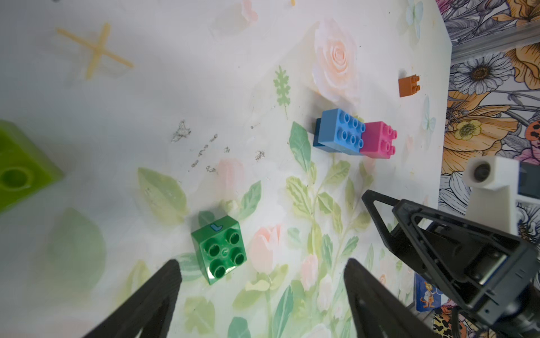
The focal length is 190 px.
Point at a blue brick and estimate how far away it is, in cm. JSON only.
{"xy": [340, 128], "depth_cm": 19.1}
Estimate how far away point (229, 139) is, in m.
0.16
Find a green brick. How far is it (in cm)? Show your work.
Position in the image: (218, 242)
Edge pixels: (209, 224), (231, 270)
Size in pixels = √((231 - 209)² + (270 - 224)²) = 51 px
Real size ≈ 3.6 cm
Distance from the camera = focal length · real size / size in pixels = 190 · 3.6 / 51 = 13.4 cm
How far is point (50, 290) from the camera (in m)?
0.10
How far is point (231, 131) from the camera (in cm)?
15.9
